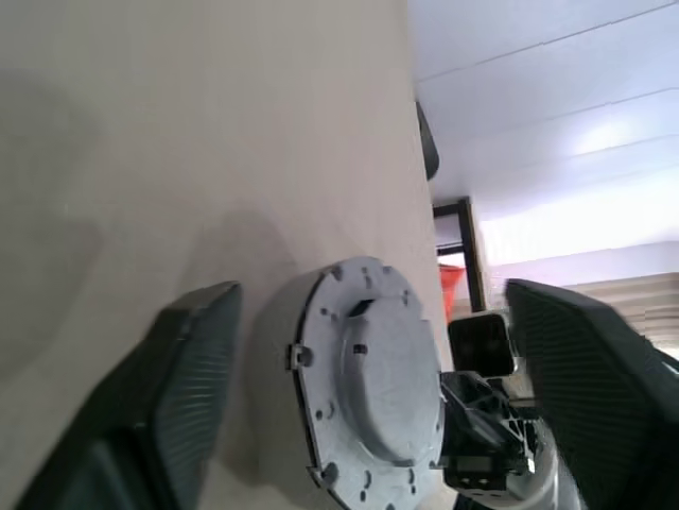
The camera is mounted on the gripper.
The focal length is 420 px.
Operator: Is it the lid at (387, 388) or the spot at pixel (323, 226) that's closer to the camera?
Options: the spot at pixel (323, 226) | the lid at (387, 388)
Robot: the lid at (387, 388)
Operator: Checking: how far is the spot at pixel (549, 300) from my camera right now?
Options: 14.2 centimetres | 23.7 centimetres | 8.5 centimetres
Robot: 8.5 centimetres
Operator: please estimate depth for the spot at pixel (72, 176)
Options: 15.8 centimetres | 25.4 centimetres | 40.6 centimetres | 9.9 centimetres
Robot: 9.9 centimetres
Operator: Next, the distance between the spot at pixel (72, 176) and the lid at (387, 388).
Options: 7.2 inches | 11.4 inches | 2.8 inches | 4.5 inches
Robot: 4.5 inches
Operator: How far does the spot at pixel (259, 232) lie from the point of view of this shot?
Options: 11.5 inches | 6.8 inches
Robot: 6.8 inches
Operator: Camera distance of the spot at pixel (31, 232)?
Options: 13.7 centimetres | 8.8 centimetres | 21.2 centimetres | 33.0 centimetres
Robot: 8.8 centimetres
